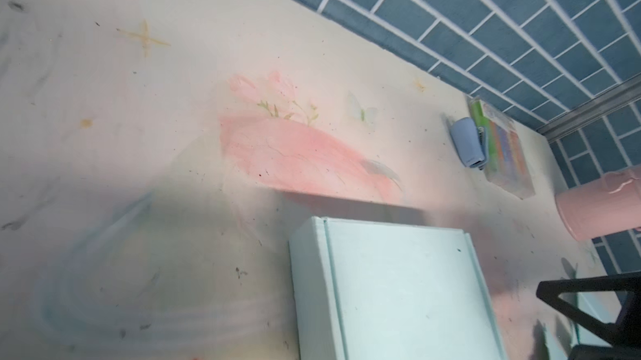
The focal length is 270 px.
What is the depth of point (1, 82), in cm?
14.1
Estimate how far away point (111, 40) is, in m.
0.18
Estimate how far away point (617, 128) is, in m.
0.58
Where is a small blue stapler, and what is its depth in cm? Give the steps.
Location: (469, 137)
Opposite edges: (462, 118), (481, 167)
Apparent span = √((481 − 462)² + (167 − 118)²) = 53 px
True span ≈ 6.7 cm
Distance = focal length × true span / apparent span = 270 × 6.7 / 53 = 34.1 cm
